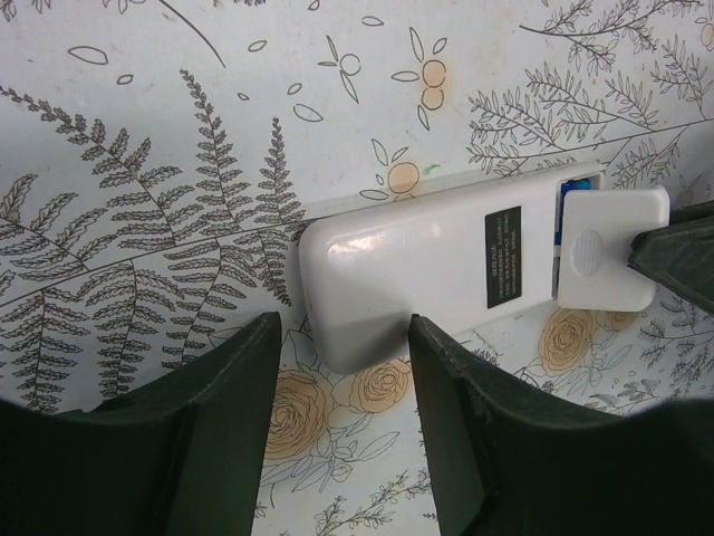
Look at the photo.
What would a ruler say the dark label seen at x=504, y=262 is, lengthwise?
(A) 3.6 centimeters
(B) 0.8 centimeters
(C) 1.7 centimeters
A
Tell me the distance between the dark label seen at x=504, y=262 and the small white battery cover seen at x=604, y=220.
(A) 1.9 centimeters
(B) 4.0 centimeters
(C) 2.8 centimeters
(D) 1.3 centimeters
B
